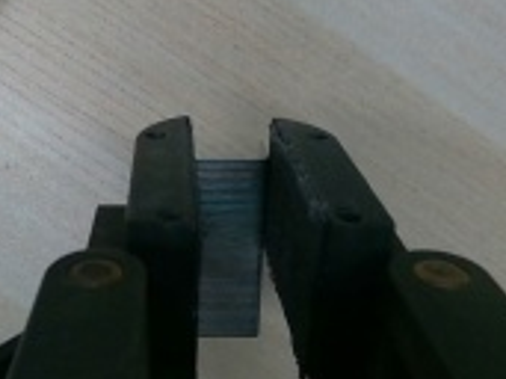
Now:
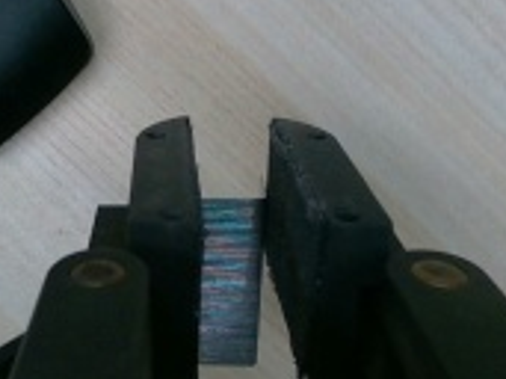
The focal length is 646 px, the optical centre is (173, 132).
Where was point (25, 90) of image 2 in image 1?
out of view
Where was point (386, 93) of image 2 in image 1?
out of view
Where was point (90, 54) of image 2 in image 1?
out of view
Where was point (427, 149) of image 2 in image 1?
out of view
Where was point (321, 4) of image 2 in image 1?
out of view
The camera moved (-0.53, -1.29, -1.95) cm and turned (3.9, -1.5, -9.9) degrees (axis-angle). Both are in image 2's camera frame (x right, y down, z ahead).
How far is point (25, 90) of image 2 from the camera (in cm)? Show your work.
In image 1: out of view, so can't triangulate
Estimated depth ≈ 13.8 cm
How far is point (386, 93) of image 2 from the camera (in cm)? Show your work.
In image 1: out of view, so can't triangulate
Estimated depth ≈ 14.3 cm
